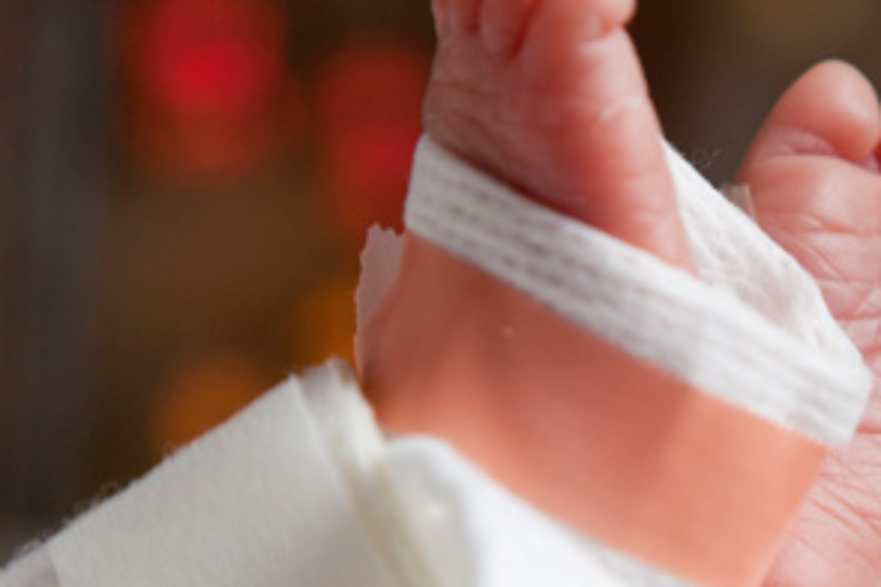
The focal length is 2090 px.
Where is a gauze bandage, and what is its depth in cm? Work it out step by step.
Position in the image: (615, 369)
Edge pixels: (370, 256), (819, 465)
Apparent span = √((819 − 370)² + (465 − 256)²) = 495 px
Real span ≈ 5.6 cm
Distance = focal length × real span ÷ apparent span = 2090 × 5.6 ÷ 495 = 23.6 cm
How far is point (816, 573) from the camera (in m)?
0.273
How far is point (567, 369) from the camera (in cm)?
23.5
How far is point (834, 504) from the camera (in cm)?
27.8
